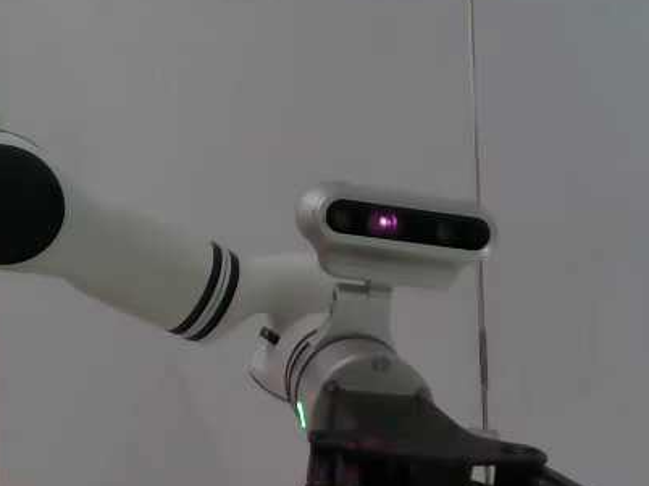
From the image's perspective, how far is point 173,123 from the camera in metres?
0.77

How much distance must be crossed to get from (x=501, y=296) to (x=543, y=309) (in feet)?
0.11

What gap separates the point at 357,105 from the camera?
30.07 inches

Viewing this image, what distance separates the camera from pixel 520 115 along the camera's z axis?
75.5 centimetres

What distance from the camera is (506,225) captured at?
76.2 cm

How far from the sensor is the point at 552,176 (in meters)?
0.76

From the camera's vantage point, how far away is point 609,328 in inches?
29.98

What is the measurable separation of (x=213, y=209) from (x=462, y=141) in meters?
0.20

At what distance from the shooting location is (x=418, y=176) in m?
0.76

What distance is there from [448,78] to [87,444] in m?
0.41

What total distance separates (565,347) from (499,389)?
0.06 metres

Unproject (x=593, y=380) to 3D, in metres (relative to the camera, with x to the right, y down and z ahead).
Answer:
(0.211, 0.108, 0.765)

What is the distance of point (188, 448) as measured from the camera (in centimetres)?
78.6

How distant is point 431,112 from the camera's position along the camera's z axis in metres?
0.76

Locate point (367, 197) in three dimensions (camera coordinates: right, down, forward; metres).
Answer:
(0.020, -0.022, 0.464)

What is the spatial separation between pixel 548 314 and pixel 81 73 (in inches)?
16.21

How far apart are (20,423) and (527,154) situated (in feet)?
1.49

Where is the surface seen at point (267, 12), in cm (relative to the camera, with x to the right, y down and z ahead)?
(-4.5, -18.0, 76.4)
